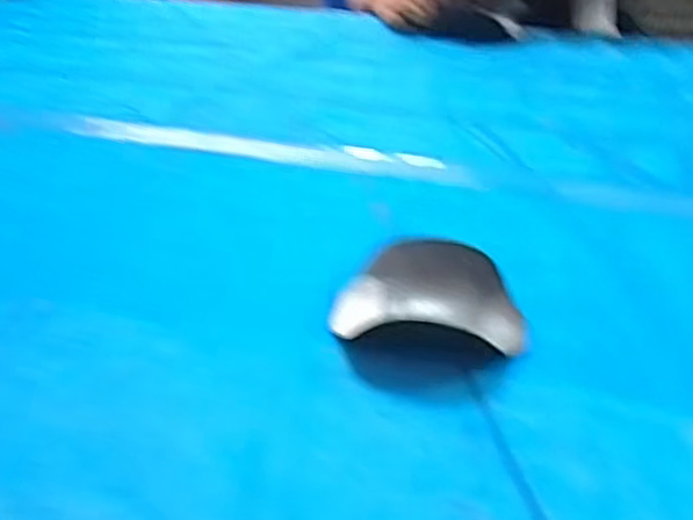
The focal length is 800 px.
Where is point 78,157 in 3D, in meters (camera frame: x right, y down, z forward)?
(-0.302, -0.116, 0.882)

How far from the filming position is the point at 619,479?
19.68 inches

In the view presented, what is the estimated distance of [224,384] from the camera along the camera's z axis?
1.842 feet

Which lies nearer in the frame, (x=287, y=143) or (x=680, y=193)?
(x=680, y=193)

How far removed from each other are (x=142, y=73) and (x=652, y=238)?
665mm

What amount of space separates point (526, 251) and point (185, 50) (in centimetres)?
61.3

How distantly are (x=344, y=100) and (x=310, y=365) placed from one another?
1.609ft

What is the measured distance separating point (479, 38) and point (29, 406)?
0.83m

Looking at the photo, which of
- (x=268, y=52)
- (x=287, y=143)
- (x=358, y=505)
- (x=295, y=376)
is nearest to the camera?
(x=358, y=505)

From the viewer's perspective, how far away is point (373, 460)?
50.4 cm

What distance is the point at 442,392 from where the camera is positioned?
0.55 m

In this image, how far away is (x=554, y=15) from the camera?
1266mm

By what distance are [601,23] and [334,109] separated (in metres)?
0.63

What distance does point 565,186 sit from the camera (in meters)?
0.80

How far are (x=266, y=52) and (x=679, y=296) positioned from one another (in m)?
0.67

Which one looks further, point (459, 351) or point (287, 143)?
point (287, 143)

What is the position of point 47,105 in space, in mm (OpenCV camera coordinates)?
(-379, -196, 989)

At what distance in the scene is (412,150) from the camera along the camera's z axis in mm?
887

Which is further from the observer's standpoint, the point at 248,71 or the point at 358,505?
the point at 248,71

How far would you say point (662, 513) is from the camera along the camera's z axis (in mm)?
482

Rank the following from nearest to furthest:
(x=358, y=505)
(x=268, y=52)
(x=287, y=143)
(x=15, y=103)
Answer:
(x=358, y=505), (x=287, y=143), (x=15, y=103), (x=268, y=52)

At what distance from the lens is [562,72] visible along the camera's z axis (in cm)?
104.3

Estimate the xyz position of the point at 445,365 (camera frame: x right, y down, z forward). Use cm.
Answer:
(7.0, 7.5, 57.4)
